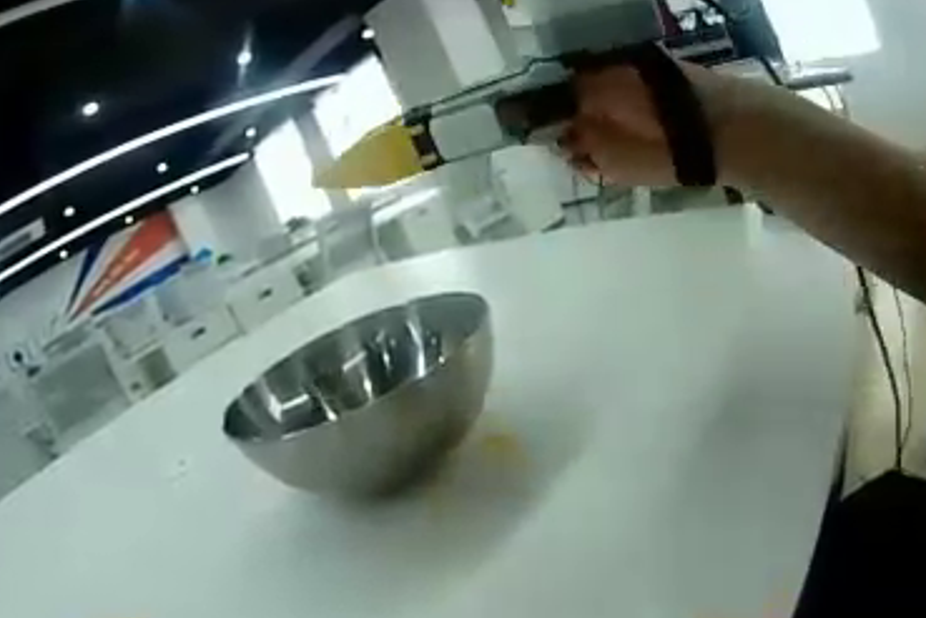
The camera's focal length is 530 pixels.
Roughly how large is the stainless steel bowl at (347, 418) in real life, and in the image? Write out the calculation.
True size ≈ 16.0 cm
Edge pixels: (258, 464), (493, 346)
Size in pixels = √((493 − 258)² + (464 − 346)²) = 263 px
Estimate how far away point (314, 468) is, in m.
0.30
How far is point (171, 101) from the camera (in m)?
4.13
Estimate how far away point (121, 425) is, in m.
0.94
